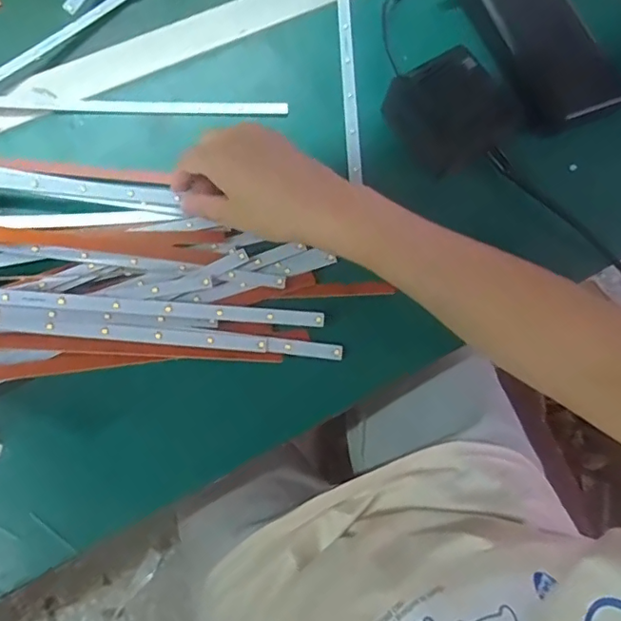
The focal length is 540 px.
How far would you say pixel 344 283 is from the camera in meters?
0.382

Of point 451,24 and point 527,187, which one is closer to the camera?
point 527,187

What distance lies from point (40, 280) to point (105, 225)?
0.191 feet

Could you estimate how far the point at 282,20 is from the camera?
0.440 m

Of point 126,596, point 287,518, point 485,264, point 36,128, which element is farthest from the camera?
point 126,596

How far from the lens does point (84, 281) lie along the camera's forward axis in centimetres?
34.7

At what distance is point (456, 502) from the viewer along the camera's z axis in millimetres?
456

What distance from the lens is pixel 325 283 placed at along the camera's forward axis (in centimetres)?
38.2

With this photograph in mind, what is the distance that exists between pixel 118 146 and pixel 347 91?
0.606 feet

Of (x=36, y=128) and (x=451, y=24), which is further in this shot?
(x=451, y=24)

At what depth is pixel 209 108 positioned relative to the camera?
16.25 inches

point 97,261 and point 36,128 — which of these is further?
point 36,128

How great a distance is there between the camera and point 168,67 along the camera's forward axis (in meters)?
0.423

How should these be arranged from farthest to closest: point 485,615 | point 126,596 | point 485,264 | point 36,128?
point 126,596 → point 36,128 → point 485,615 → point 485,264

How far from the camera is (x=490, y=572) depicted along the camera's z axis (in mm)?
375

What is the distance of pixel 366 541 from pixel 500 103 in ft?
1.177

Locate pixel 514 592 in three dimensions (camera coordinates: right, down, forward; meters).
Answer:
(0.134, 0.187, 0.365)

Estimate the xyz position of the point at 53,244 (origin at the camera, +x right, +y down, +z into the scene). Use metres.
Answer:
(-0.174, -0.044, 0.352)

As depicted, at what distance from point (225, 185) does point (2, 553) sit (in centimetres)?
26.1

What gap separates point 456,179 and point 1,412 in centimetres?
36.3

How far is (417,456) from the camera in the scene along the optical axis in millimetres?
474

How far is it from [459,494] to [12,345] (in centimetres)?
36.5

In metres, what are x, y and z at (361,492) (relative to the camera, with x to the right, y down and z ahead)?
(0.043, 0.155, 0.462)
